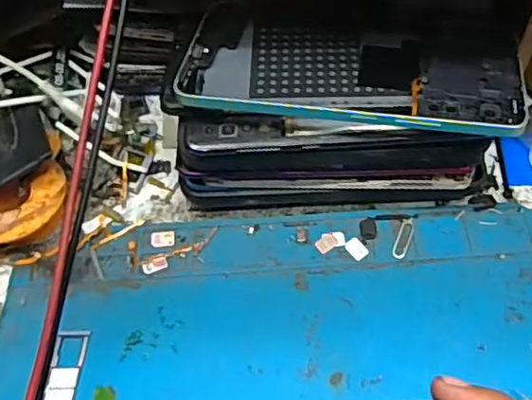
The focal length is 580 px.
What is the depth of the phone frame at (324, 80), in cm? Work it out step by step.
Endpoints: (181, 56), (525, 85)
Real size ~ 17.5 cm
Apparent size = sqrt((525 - 181)**2 + (85 - 56)**2) = 345 px
Depth = focal length * real size / apparent size = 580 * 17.5 / 345 = 29.4 cm
